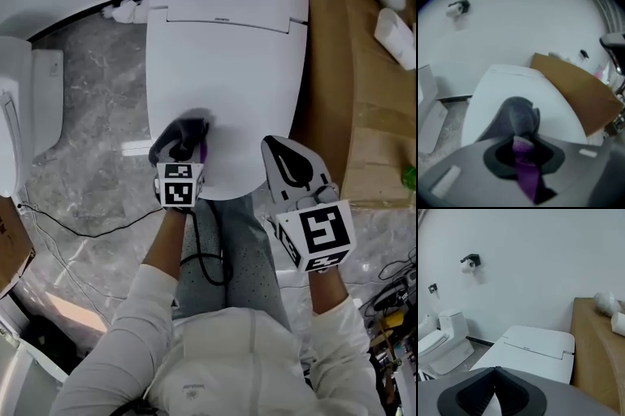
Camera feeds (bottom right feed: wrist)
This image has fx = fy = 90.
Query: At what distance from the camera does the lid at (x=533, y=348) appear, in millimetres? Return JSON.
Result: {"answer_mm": 417}
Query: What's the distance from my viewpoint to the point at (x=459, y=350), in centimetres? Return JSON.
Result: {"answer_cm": 83.0}
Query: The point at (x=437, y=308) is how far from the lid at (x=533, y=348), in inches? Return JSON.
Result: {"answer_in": 78.6}
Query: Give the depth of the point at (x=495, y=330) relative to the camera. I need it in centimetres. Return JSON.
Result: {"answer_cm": 96.2}
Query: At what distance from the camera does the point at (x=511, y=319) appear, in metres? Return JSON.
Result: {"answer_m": 0.838}
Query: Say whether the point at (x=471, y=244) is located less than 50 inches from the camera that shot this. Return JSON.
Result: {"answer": true}
